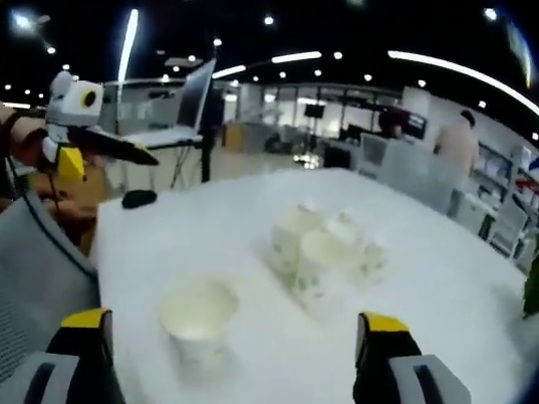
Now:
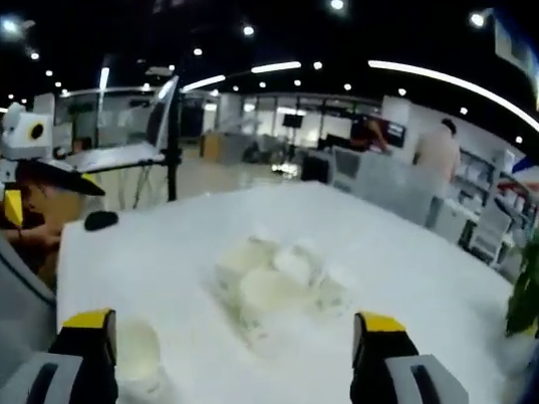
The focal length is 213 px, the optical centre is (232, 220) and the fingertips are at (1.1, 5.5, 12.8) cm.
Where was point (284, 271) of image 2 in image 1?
[335, 234]
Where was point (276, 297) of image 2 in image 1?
[331, 256]
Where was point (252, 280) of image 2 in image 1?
[309, 239]
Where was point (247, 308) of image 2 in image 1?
[306, 265]
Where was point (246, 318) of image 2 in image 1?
[304, 276]
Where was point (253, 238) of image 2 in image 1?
[302, 207]
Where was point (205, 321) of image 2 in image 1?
[259, 284]
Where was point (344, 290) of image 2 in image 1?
[387, 255]
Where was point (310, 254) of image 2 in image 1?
[354, 222]
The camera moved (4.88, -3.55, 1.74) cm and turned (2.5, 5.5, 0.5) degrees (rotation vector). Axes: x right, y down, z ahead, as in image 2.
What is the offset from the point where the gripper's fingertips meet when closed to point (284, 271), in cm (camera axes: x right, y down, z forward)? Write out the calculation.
In image 1: (335, 234)
Lens distortion: small
Without the rotation = (335, 234) rotated by (-2.5, -5.5, -0.5) degrees = (311, 242)
Parallax in y = 242 − 271 = -29 px
Pixels from centre = 242 − 220 = 22 px
Depth = (focal length × move down − pixels from centre × move ahead) ÷ parallax = (213 × (-3.55) − 22 × 1.74) ÷ (-29) = (-756.15 − 38.28) ÷ (-29) = -794.43 ÷ (-29) = 27.4 cm
Right of the camera ≈ 7.0 cm
Down from the camera ≈ 6.9 cm
From the fingertips = (right, down, depth) − fingertips = (7.0, 6.9, 27.4) − (1.1, 5.5, 12.8) = (5.9, 1.4, 14.6) cm
Between the fingers? no
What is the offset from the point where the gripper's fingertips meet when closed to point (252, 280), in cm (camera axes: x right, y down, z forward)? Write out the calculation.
In image 1: (309, 239)
Lens distortion: too large to triangulate
Depth ≈ 24.6 cm
Right of the camera ≈ 2.4 cm
Down from the camera ≈ 7.2 cm
From the fingertips = (right, down, depth) − fingertips = (2.4, 7.2, 24.6) − (1.1, 5.5, 12.8) = (1.3, 1.7, 11.8) cm
Between the fingers? no
